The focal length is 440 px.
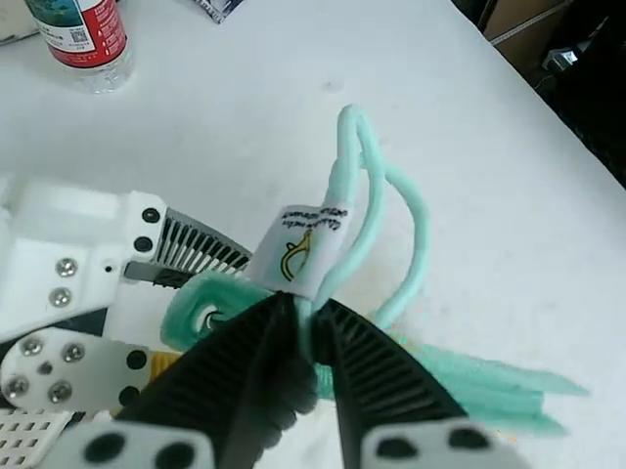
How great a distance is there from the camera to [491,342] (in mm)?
374

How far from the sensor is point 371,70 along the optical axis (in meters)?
0.461

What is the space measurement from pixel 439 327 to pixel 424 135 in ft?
0.629

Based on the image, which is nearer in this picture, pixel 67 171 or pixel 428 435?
pixel 428 435

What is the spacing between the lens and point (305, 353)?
131 mm

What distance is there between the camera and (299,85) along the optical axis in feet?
1.439

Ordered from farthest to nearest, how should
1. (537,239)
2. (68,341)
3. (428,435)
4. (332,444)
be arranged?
(537,239), (332,444), (68,341), (428,435)

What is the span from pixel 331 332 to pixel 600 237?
1.348 ft

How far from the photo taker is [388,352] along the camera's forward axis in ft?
0.358

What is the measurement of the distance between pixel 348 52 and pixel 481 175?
0.618ft

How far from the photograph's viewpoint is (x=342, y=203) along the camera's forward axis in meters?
0.124

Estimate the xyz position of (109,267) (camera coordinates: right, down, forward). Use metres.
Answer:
(-0.071, 0.011, 0.148)

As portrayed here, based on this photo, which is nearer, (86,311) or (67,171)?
(86,311)

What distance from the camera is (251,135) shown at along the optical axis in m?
0.408

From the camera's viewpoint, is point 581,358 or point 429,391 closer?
point 429,391

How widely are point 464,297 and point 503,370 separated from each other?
0.066 meters

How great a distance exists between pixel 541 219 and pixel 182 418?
42.0 centimetres

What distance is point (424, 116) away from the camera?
450 millimetres

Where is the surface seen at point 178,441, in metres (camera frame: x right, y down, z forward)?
(-0.026, 0.037, 0.078)

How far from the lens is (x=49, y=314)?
129 millimetres

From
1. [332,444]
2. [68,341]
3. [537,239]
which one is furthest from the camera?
[537,239]

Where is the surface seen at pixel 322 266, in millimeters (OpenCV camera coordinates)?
(0, 9, 123)

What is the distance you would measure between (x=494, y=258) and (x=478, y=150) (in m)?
0.114
